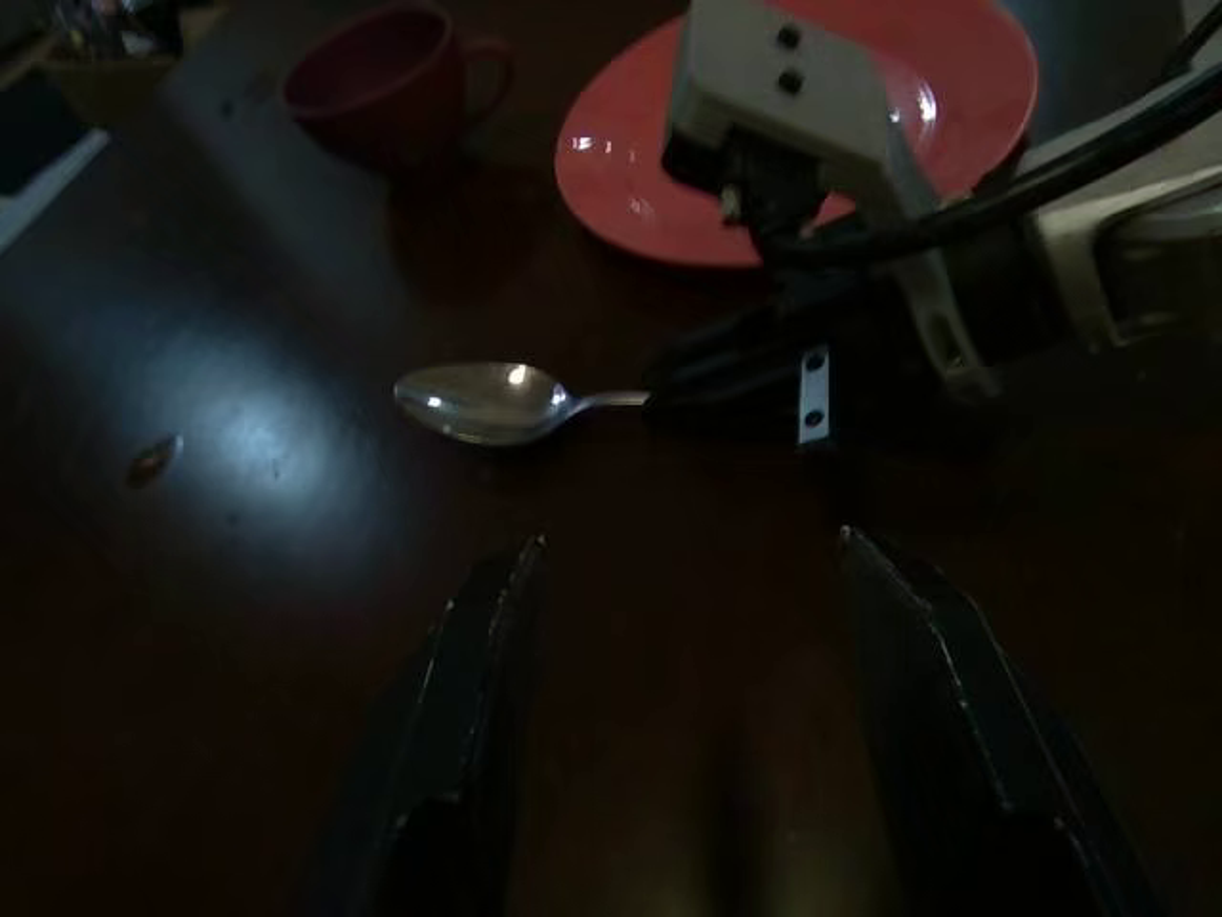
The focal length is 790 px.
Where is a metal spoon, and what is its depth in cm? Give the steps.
Location: (478, 402)
Opposite edges: (521, 363), (521, 444)
Size in the image = 444 - 363 = 81 px
Actual size ≈ 3.3 cm
Distance from the camera = focal length × actual size / size in the image = 790 × 3.3 / 81 = 32.2 cm
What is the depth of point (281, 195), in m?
0.48
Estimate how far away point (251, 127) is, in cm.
55.0
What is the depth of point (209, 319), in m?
0.42
